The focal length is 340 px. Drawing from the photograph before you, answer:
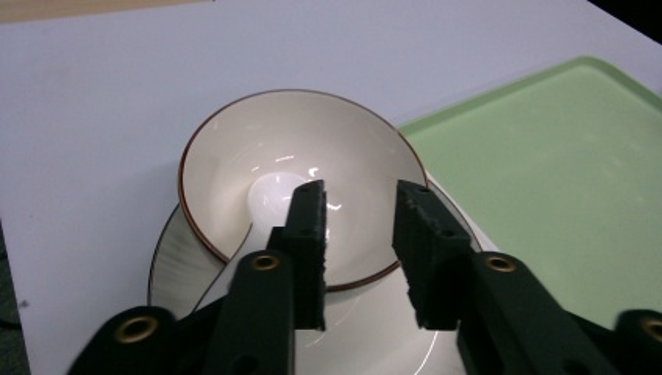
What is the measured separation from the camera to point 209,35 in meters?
0.323

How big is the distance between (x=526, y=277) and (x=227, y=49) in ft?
1.050

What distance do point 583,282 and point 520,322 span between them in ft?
0.794

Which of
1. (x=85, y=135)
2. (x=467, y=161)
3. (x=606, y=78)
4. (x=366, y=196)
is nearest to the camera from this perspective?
(x=366, y=196)

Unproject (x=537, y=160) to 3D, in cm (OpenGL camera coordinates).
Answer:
(18.7, 2.5, -30.5)

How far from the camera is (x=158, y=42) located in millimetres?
302

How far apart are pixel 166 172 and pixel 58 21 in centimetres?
19.7

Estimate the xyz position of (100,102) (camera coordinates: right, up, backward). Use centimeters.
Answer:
(-17.2, 6.4, -25.1)

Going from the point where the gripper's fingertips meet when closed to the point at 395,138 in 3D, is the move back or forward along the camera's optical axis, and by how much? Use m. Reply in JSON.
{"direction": "forward", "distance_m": 0.071}

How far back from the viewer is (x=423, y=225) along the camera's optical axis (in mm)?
81

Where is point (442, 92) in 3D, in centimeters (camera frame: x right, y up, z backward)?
(11.2, 9.5, -34.0)

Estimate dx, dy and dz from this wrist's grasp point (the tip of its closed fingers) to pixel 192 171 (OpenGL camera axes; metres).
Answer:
(-0.073, 0.015, -0.041)

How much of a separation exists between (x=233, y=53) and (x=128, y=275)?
0.216 m

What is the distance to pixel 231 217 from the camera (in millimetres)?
178

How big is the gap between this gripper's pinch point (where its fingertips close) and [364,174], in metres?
0.087

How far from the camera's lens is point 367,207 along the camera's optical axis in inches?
7.72

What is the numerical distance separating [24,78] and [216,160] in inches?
7.88

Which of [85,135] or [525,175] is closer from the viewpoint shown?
[85,135]

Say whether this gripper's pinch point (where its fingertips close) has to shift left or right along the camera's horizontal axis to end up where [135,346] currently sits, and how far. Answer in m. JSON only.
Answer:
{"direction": "left", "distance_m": 0.040}

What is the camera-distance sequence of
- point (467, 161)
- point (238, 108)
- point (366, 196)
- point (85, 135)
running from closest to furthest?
point (238, 108) → point (366, 196) → point (85, 135) → point (467, 161)

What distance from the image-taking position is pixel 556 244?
0.253 meters

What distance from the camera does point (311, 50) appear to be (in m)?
0.339

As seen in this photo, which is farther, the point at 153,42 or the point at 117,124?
the point at 153,42

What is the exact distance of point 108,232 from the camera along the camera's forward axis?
0.197m

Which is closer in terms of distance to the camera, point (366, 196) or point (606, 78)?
point (366, 196)

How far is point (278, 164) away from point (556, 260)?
211 millimetres

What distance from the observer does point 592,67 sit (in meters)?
0.428
